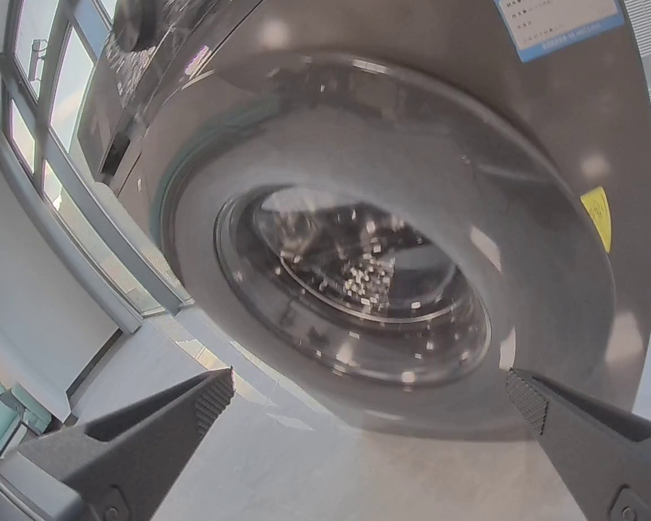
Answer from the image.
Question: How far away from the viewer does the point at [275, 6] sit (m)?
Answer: about 0.145m

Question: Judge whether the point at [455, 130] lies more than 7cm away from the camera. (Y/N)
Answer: Y

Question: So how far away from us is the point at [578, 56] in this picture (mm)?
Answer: about 96mm

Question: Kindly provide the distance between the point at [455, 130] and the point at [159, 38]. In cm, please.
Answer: about 24.4cm

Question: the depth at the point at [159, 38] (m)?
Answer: about 0.184m

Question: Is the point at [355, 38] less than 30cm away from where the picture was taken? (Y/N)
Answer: Y

